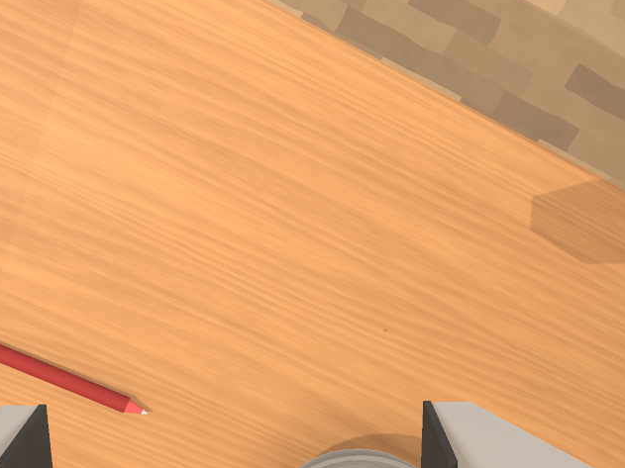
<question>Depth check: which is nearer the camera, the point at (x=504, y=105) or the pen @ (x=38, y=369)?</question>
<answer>Of the two, the point at (x=504, y=105) and the pen @ (x=38, y=369), the one nearest the camera is the pen @ (x=38, y=369).</answer>
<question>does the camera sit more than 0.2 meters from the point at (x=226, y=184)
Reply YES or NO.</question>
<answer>YES.</answer>
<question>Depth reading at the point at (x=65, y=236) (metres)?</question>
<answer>The range from the camera to the point at (x=65, y=236) is 0.404 meters.</answer>
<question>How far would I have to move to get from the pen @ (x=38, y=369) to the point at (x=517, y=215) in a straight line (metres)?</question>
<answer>The segment joining the pen @ (x=38, y=369) and the point at (x=517, y=215) has a length of 0.306 meters.</answer>
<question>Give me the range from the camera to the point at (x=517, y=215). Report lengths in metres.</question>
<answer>From the lens, the point at (x=517, y=215) is about 0.418 meters away.</answer>
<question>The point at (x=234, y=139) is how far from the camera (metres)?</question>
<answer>The distance between the lens and the point at (x=234, y=139) is 0.396 meters.</answer>
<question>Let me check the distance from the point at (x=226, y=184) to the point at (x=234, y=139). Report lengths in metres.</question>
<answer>The straight-line distance between the point at (x=226, y=184) and the point at (x=234, y=139) is 0.027 meters.</answer>
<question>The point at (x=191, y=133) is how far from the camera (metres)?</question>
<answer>The point at (x=191, y=133) is at a depth of 0.394 meters.</answer>
